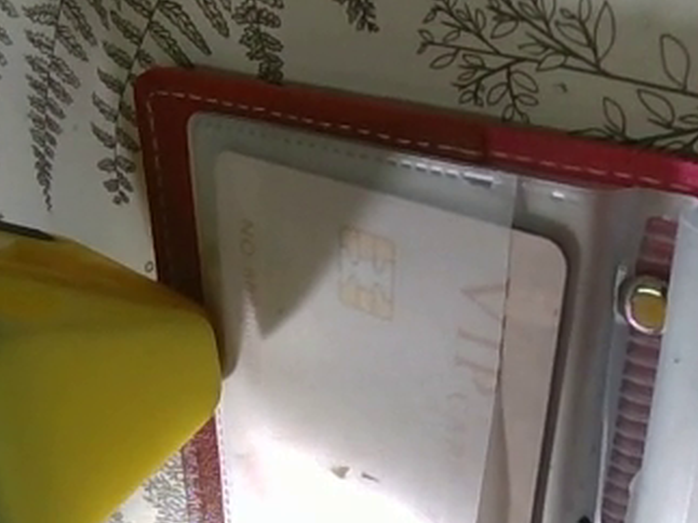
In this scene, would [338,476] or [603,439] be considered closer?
[603,439]

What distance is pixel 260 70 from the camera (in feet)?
0.391

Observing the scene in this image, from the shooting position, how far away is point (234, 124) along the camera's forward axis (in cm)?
12.2

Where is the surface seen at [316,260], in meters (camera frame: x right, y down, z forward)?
(-0.004, 0.000, 0.118)

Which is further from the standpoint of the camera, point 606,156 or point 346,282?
point 346,282

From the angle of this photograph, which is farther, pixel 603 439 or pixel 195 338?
pixel 195 338

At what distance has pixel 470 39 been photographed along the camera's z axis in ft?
0.320

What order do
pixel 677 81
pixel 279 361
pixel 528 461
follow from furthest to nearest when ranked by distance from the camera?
pixel 279 361 → pixel 528 461 → pixel 677 81

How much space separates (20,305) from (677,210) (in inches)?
3.20

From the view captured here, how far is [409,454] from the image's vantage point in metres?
0.119

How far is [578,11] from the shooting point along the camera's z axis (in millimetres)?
89

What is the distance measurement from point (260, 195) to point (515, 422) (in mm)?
48

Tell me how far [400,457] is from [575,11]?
6.5 cm

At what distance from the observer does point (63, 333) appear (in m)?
0.107

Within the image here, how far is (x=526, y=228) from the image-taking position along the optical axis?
0.097 metres

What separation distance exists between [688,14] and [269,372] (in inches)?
3.14

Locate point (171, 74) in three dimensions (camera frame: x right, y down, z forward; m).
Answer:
(-0.026, -0.028, 0.129)

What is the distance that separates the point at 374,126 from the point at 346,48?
0.010 metres

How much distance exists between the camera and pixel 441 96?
10.2 centimetres

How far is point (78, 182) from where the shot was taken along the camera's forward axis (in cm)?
15.6

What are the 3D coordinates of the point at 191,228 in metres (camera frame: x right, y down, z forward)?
(-0.024, -0.005, 0.134)

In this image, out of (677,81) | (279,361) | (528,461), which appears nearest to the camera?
(677,81)

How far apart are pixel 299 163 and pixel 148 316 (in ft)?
0.099
